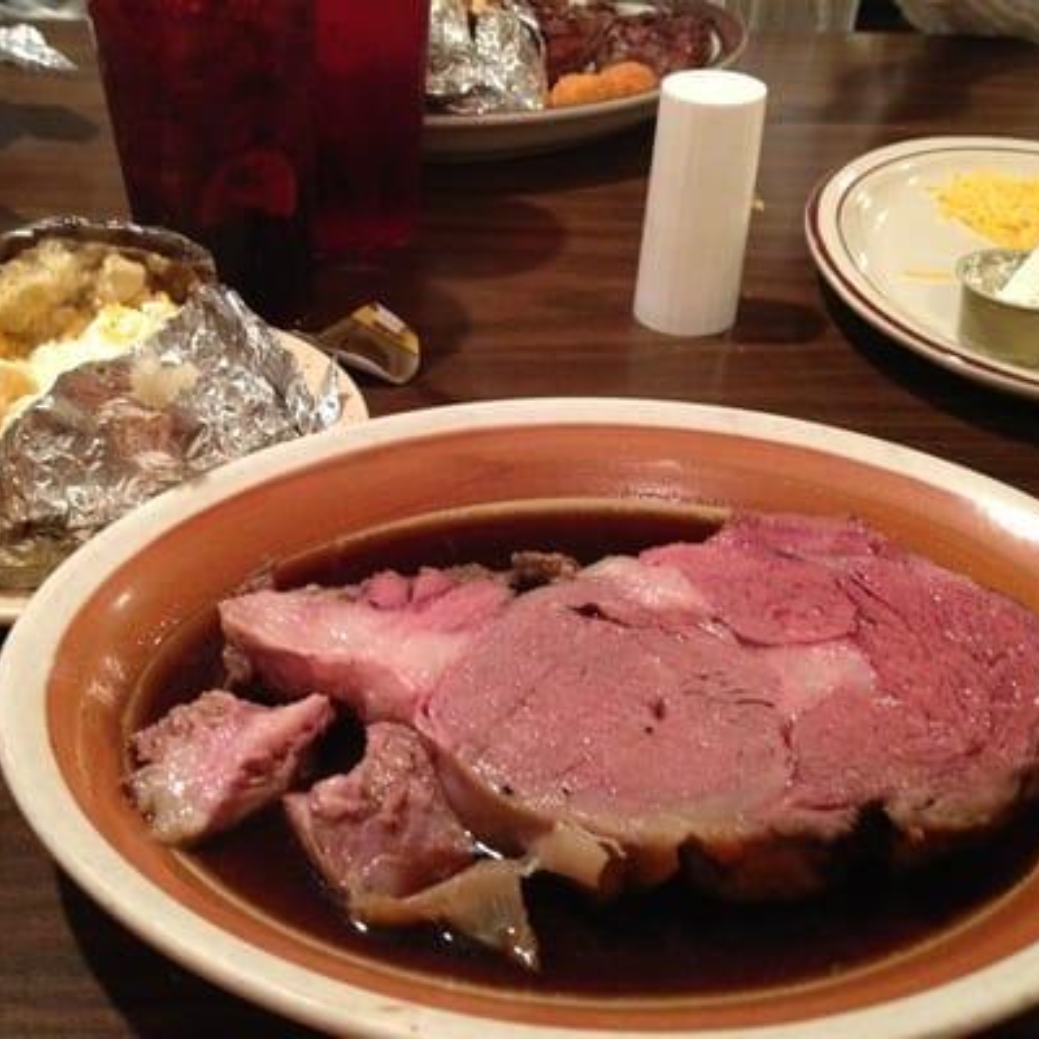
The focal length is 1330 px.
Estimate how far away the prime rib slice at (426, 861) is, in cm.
31.5
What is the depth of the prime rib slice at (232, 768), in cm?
32.7
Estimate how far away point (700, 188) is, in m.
0.554
